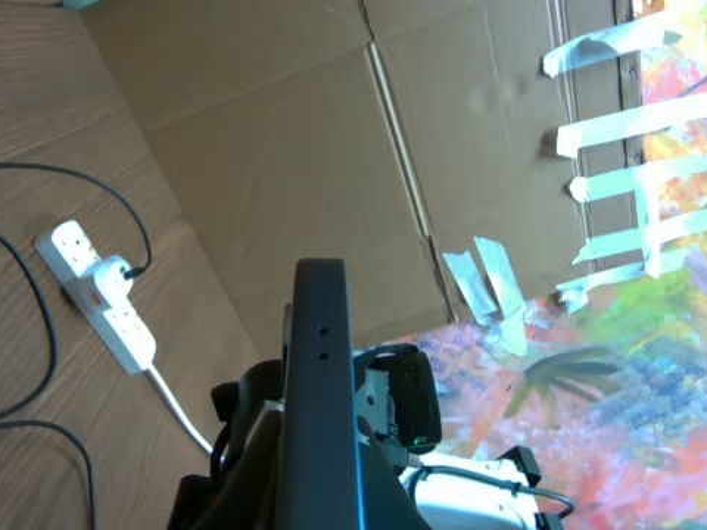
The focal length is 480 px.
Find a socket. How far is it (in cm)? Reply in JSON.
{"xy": [72, 258], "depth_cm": 54.7}
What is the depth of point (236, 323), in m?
1.021
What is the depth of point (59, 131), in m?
0.639
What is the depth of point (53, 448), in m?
0.467
